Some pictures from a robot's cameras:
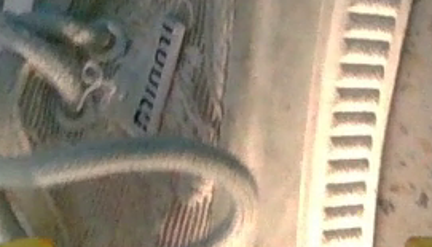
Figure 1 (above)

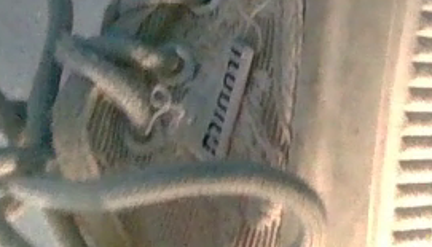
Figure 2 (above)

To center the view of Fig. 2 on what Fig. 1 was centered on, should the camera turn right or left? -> right
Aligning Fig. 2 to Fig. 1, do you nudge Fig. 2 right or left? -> left
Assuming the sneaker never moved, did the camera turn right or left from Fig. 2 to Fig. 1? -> right
